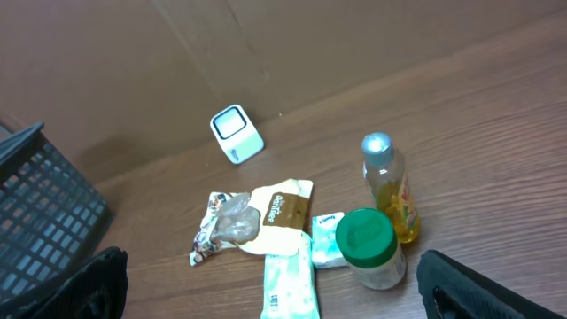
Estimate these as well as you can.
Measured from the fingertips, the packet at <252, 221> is 395 millimeters away.
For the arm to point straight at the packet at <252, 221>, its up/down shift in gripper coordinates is 224 millimeters down.
